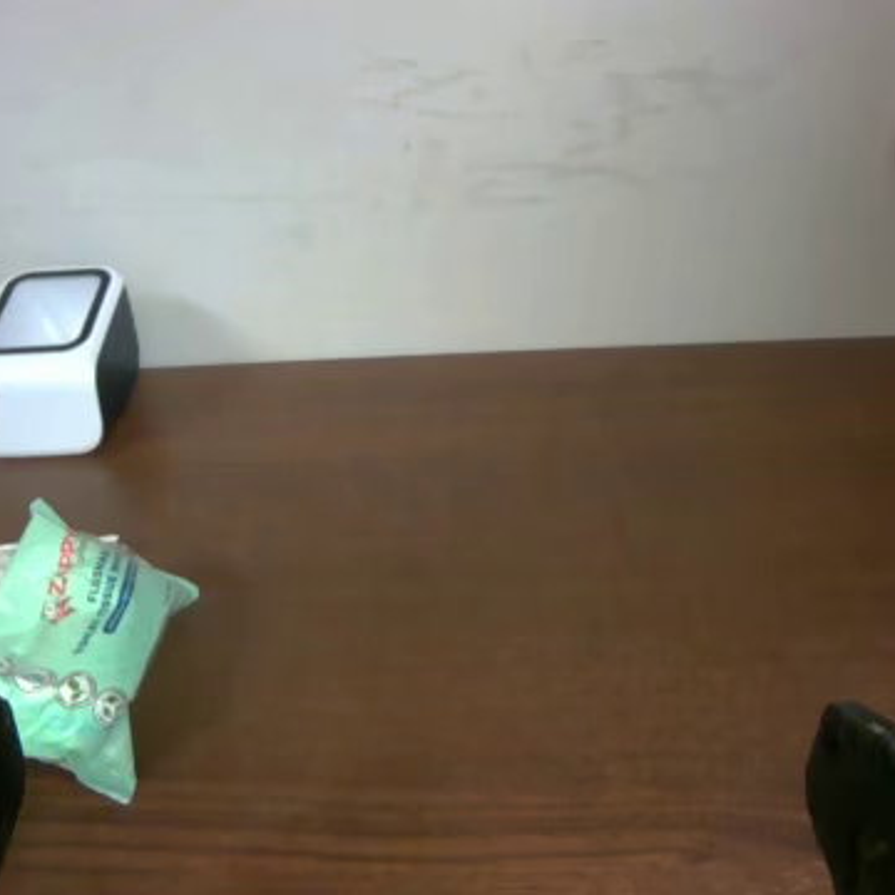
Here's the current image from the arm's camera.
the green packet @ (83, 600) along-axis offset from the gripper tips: 0.191 meters.
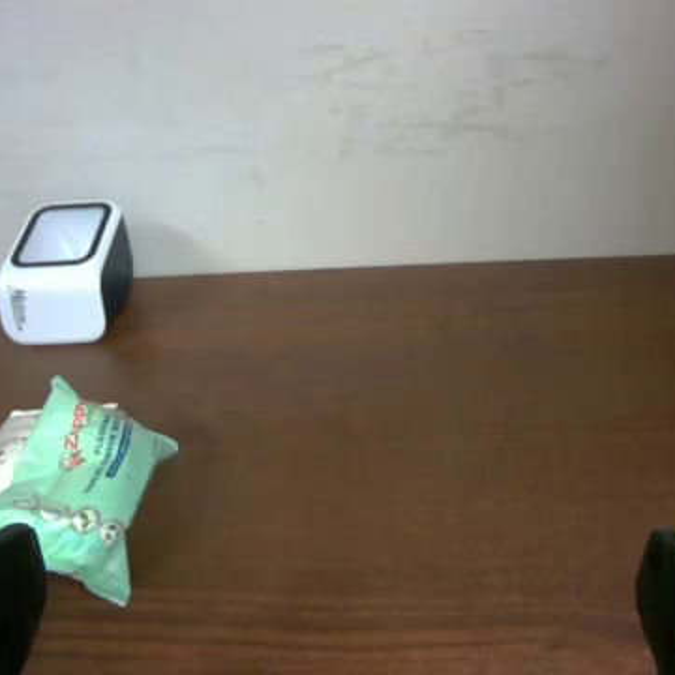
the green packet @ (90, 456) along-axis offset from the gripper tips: 0.188 meters.
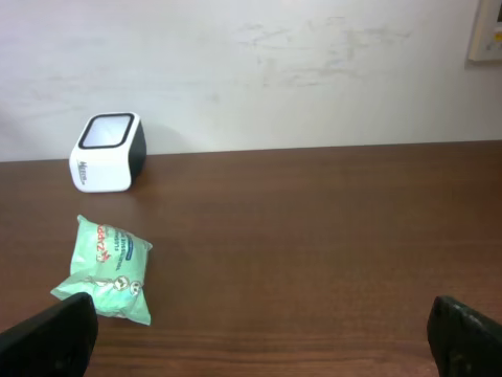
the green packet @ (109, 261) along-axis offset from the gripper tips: 0.175 meters.
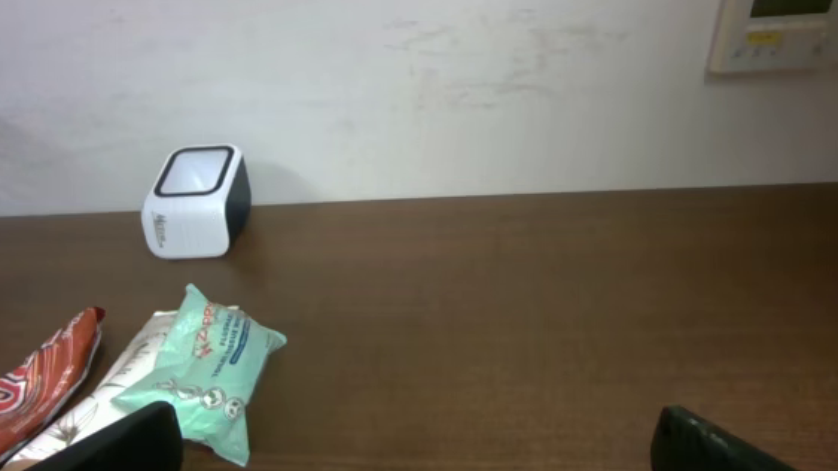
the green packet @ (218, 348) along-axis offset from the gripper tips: 0.189 meters.
